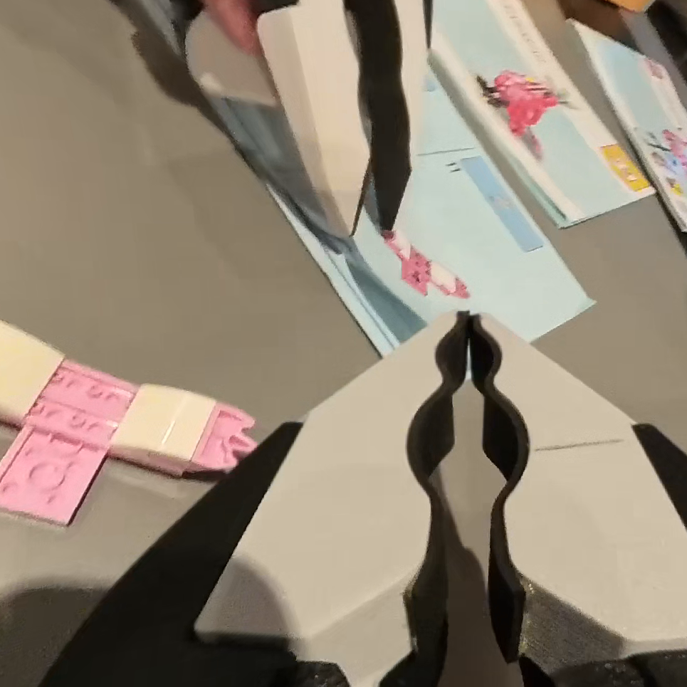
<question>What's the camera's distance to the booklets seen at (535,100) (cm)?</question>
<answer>About 33.4cm</answer>
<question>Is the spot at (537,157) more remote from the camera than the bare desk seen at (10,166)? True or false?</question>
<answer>True</answer>
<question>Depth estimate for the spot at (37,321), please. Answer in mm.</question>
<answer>About 157mm</answer>
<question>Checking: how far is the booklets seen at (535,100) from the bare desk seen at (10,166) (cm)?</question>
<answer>About 27.5cm</answer>
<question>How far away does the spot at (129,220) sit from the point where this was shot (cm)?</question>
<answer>About 18.1cm</answer>
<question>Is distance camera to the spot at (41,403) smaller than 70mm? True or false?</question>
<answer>False</answer>
